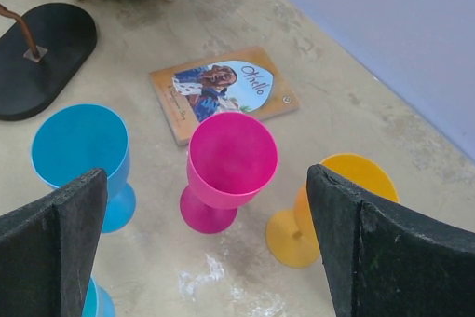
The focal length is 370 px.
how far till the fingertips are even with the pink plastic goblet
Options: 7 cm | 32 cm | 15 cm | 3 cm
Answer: 15 cm
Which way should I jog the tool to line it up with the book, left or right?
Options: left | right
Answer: right
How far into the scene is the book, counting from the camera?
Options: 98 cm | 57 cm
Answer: 57 cm
